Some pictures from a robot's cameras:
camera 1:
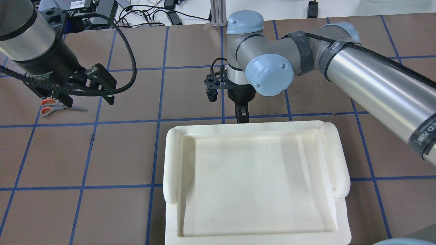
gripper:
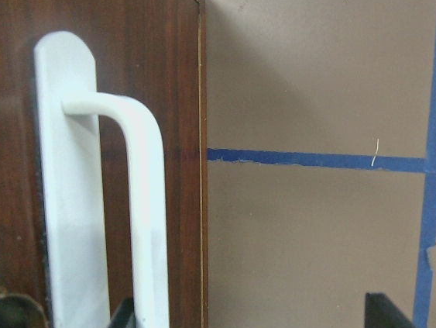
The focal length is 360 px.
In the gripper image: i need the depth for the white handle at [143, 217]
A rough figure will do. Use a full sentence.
In camera coordinates, the white handle at [143, 217] has a depth of 123 mm.
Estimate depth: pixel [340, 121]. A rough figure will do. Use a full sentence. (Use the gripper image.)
Along the camera's viewing axis, pixel [340, 121] is 250 mm out.
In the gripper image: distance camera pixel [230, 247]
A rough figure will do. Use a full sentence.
From the lens, pixel [230, 247] is about 287 mm away.
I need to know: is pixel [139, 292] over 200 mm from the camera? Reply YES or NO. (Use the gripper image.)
NO
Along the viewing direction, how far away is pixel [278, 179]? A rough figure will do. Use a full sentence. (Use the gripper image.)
In camera coordinates, pixel [278, 179] has a depth of 269 mm.
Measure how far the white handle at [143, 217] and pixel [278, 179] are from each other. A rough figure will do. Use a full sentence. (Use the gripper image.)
As the crow flies, the white handle at [143, 217] to pixel [278, 179] is 162 mm.
